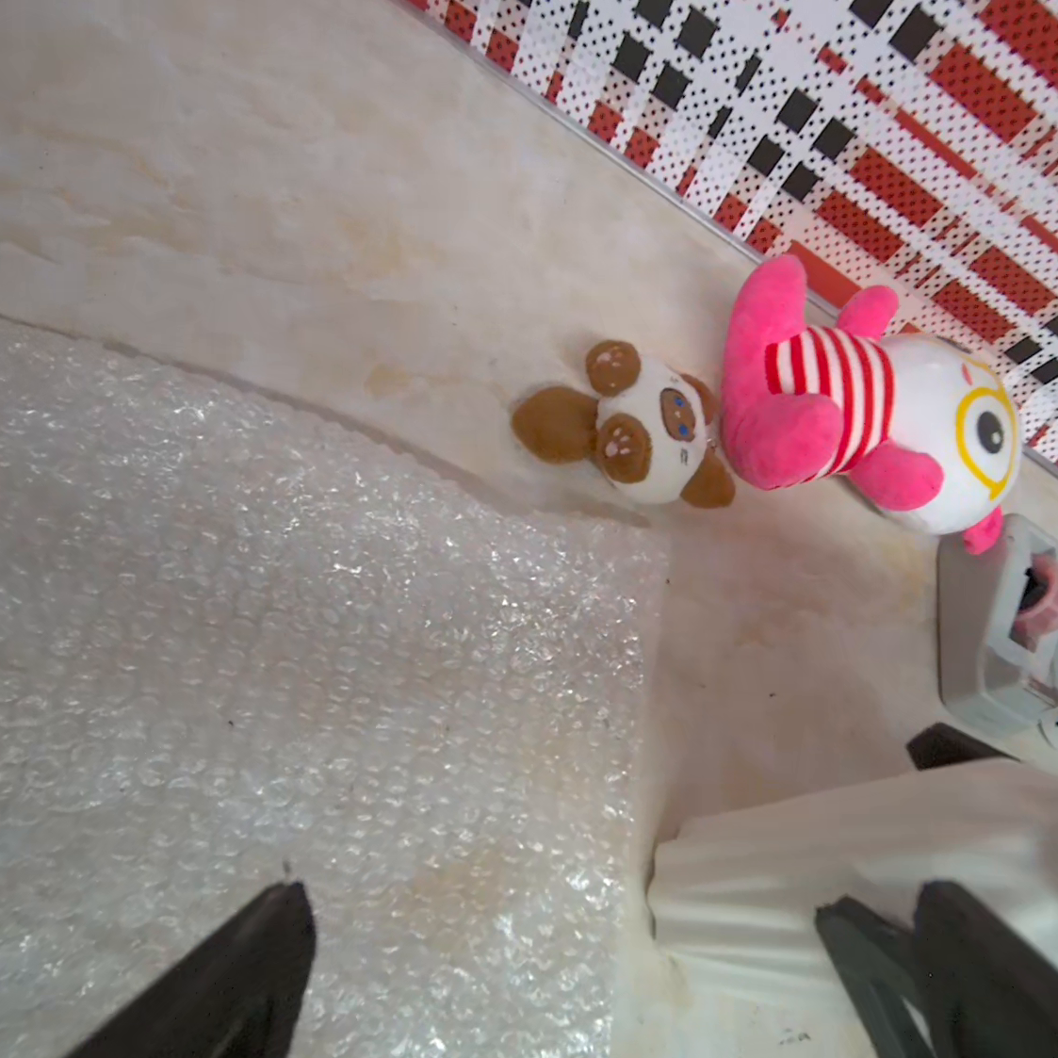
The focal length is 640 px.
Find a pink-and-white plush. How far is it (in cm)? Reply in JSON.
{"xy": [853, 402], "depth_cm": 33.0}
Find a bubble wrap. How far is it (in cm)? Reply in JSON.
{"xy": [118, 645], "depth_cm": 21.7}
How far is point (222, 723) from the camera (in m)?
0.22
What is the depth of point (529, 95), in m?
0.43
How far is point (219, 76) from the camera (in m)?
0.32
